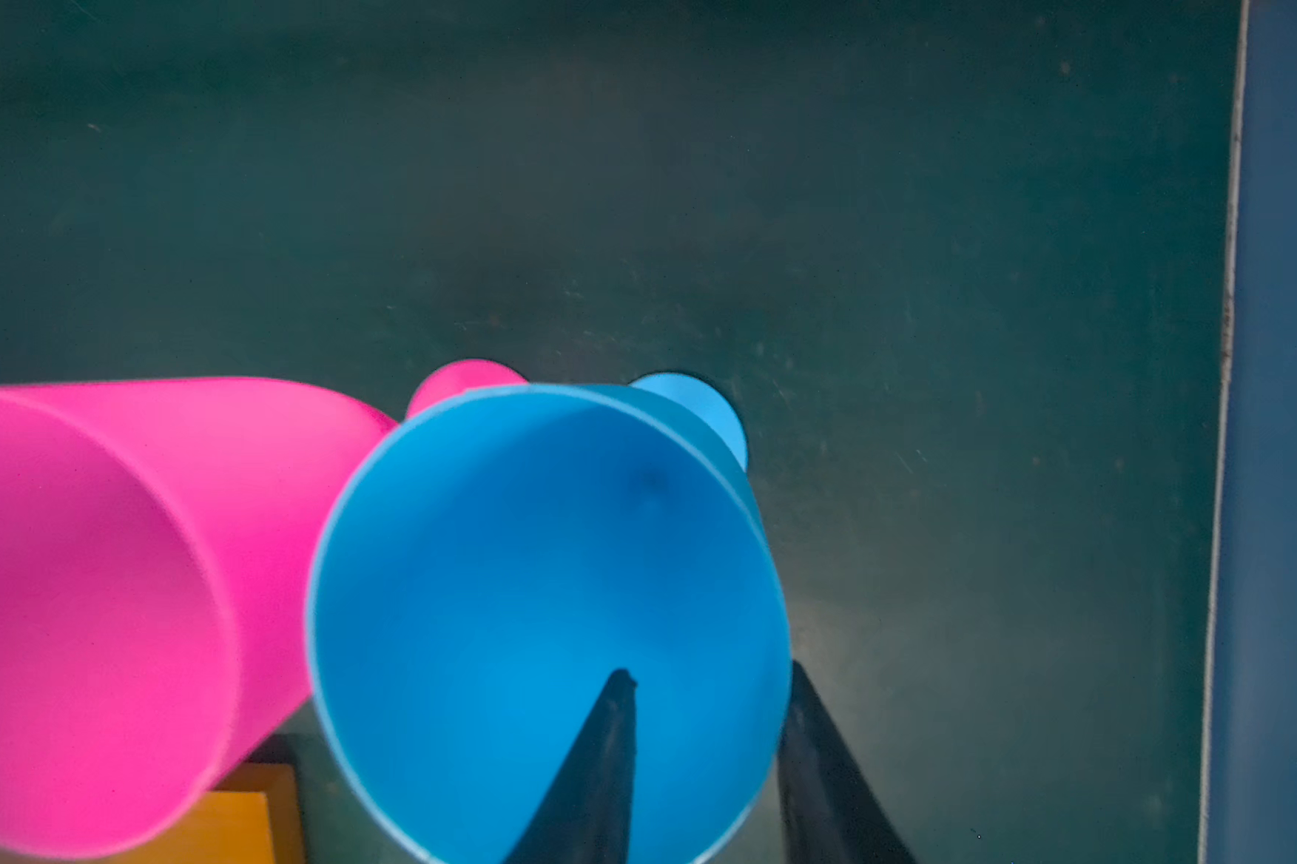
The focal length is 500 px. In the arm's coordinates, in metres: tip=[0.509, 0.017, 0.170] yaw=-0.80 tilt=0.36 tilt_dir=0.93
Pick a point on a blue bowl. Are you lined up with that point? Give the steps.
Blue bowl: at (456, 605)
Going straight down, the gripper lands at: (709, 480)
Offset right in the picture ≈ -0.054 m
Offset up in the picture ≈ 0.006 m, after correcting for the viewing angle (in raw pixels, the point is below the landing spot)
Picture right, in the arm's axes = (cos(yaw), sin(yaw)) = (cos(-0.80), sin(-0.80)) = (0.697, -0.717)
Picture up, in the arm's axes = (-sin(yaw), cos(yaw)) = (0.717, 0.697)
Move = offset right × picture right + offset up × picture up = -0.054 × (0.697, -0.717) + 0.006 × (0.717, 0.697) = (-0.033, 0.043) m
New position = tip + move = (0.509, 0.017) + (-0.033, 0.043) = (0.476, 0.060) m
Distance to move = √((-0.033)² + 0.043²) = 0.054 m
Lined up (within 0.02 m)? 0.054 ≥ 0.02, so no
